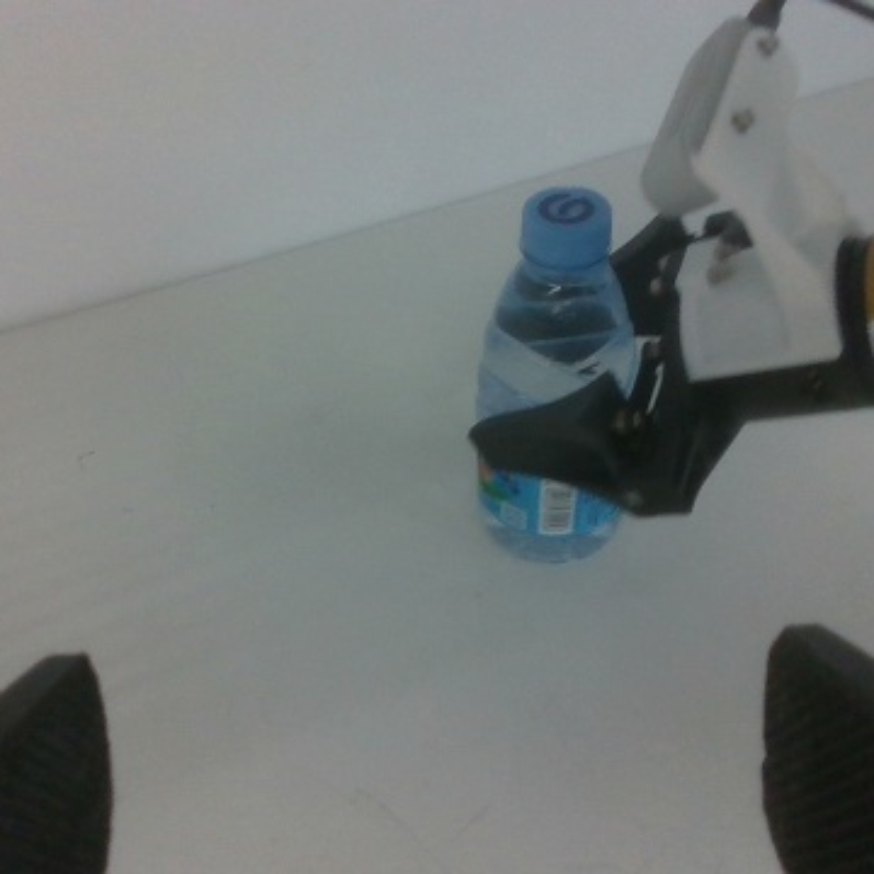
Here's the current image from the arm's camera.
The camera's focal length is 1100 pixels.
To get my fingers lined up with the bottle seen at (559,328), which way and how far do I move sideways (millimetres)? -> Estimate: 50mm right.
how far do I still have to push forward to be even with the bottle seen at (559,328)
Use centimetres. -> 28cm.
